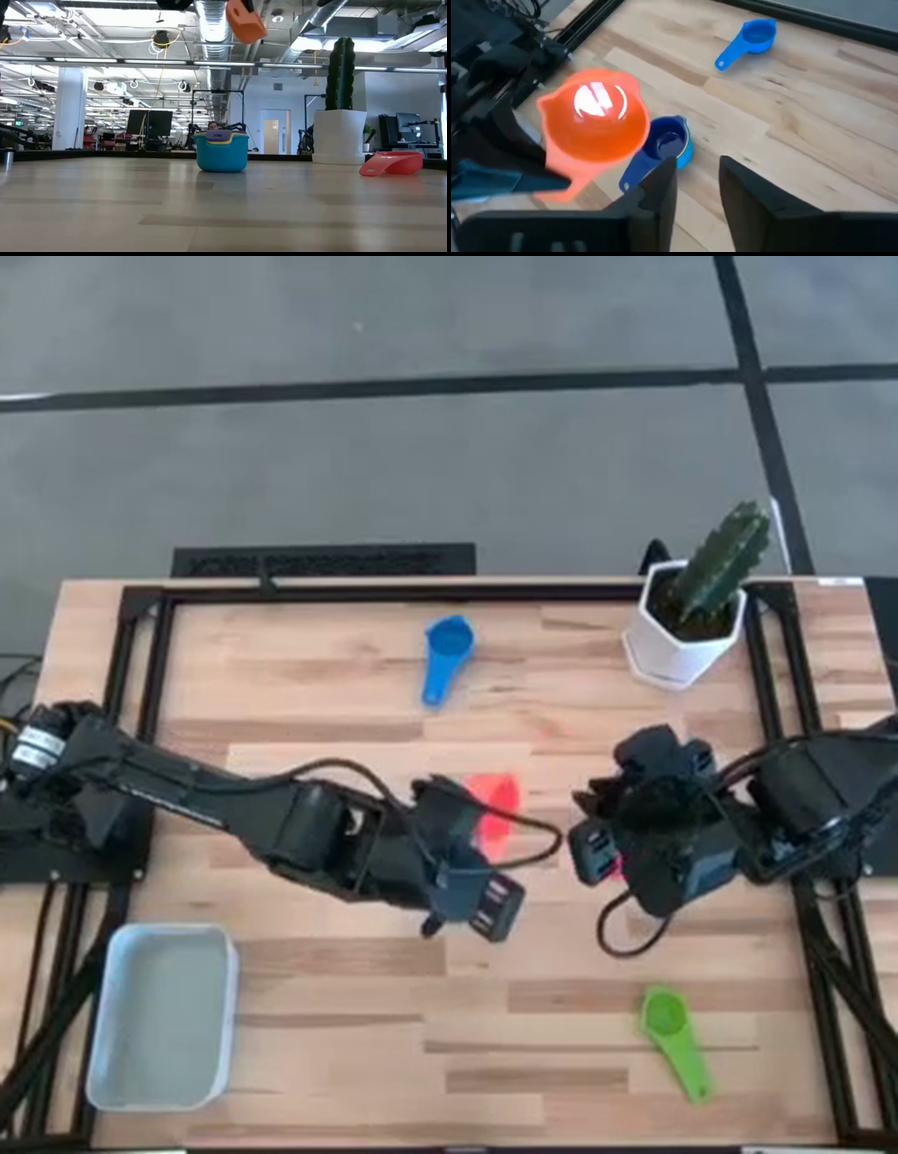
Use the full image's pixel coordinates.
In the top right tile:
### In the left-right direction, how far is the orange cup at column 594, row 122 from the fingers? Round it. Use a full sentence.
Taken left-right from the claw, the orange cup at column 594, row 122 is located 7 centimetres to the left.

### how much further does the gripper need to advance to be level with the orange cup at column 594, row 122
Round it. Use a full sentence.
To be level with the orange cup at column 594, row 122, the gripper must still advance 7 centimetres.

